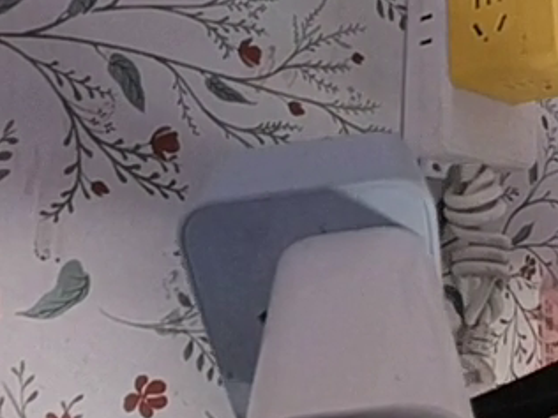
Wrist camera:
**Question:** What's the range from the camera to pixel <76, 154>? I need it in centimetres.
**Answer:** Close to 20.2 cm.

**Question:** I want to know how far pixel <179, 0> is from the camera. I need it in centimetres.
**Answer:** Around 22.3 cm.

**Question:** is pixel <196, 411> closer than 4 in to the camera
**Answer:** nope

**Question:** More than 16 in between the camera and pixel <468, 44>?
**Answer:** nope

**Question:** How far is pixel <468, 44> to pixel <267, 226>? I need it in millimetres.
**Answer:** Around 178 mm, point to point.

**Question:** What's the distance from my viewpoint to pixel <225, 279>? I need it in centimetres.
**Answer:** About 12.4 cm.

